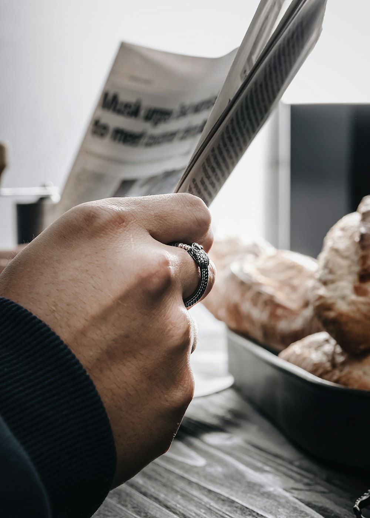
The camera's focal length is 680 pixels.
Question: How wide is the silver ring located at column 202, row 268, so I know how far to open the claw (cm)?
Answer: 2.4 cm

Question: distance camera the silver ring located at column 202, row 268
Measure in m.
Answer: 0.286 m

